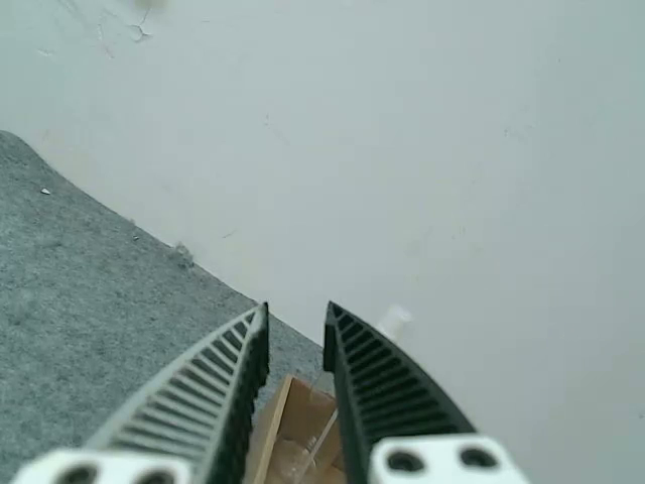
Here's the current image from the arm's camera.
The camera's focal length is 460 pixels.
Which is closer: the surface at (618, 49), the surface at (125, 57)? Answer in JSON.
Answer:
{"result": "surface at (618, 49)"}
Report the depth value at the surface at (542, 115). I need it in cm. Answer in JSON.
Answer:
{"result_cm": 38.2}
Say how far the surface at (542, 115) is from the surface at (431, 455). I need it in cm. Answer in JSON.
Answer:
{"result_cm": 38.3}
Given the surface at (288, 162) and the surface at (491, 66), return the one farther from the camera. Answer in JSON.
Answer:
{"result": "surface at (288, 162)"}
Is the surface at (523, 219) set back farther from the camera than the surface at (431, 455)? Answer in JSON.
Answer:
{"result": true}
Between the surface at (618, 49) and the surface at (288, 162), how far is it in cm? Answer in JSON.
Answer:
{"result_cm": 28.6}
